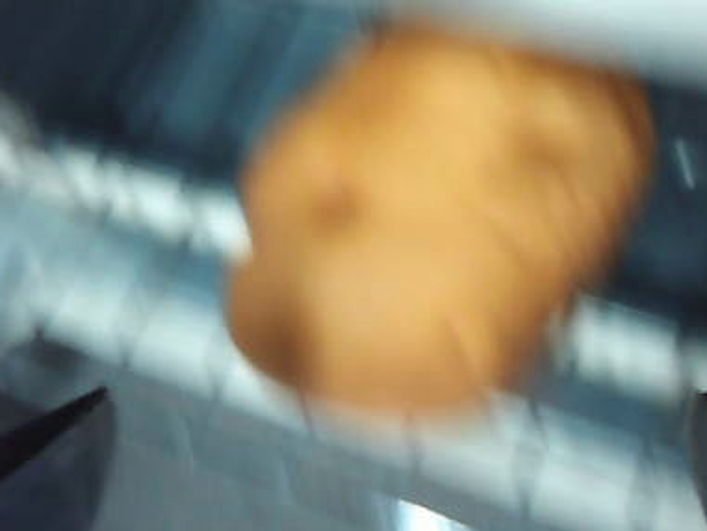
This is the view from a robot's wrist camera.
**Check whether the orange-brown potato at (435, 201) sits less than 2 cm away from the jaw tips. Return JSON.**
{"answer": false}

